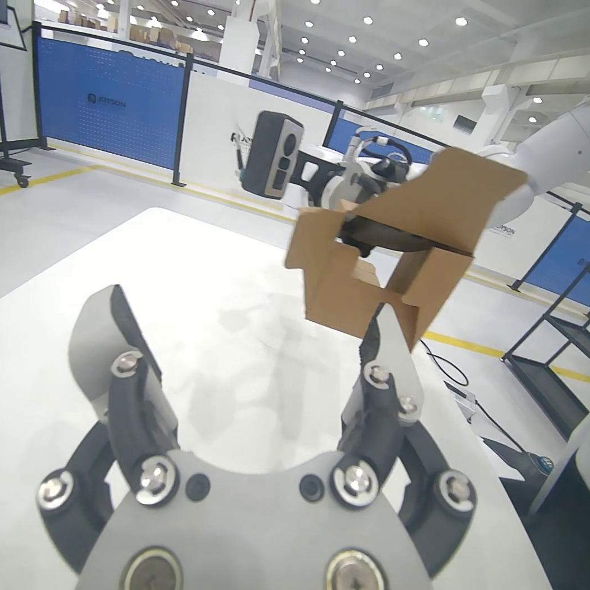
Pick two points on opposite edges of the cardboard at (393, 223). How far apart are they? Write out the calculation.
True size ≈ 12.0 cm
Endpoints: (327, 325), (442, 151)
Size in the image = sqrt((442 - 327)^2 + (325 - 151)^2) = 209 px
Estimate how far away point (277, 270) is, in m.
0.543
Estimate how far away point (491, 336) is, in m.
1.998
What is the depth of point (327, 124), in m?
2.447
